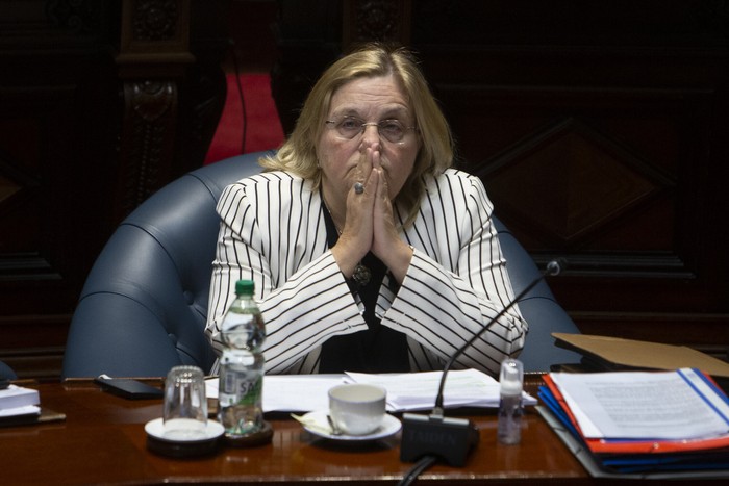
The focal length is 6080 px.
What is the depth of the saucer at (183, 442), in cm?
877.7
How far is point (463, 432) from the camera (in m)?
8.792
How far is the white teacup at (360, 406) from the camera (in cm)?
885.2
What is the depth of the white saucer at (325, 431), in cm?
887.7
